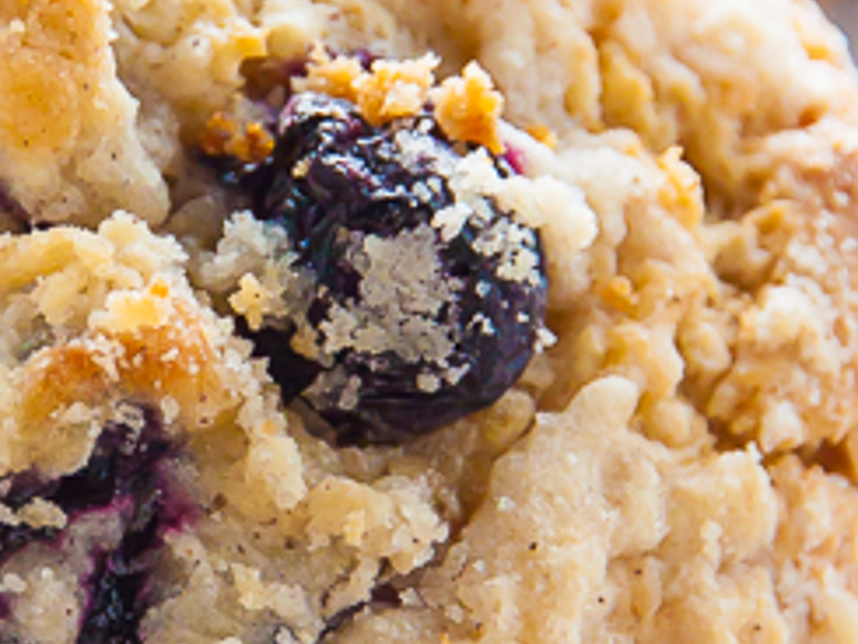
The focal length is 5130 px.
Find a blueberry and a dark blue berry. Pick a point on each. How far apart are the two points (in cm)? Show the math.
Blueberry: pixel (393, 274), depth ≈ 23.7 cm
Dark blue berry: pixel (106, 621), depth ≈ 23.6 cm
Difference across the image ≈ 2.1 cm
Depth difference = 23.7 - 23.6 = 0.1 cm
Total distance = √(difference across the image² + depth difference²) = √(2.1² + 0.1²) = 2.1 cm
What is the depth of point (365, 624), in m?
0.239
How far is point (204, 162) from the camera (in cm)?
24.4
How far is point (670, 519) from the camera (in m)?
0.245
